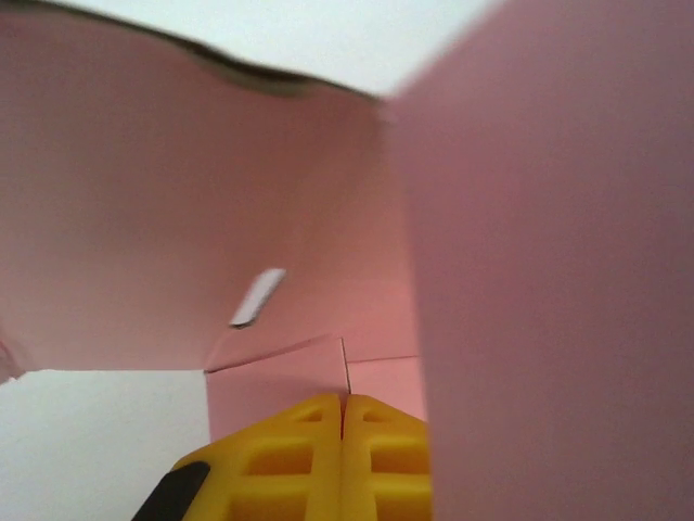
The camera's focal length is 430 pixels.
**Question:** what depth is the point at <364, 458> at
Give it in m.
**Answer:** 0.065 m.

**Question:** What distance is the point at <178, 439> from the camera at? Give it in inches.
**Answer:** 6.8 in.

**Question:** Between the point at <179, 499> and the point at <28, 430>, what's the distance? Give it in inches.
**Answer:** 6.2 in.

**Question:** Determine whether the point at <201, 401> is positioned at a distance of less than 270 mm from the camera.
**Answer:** Yes.

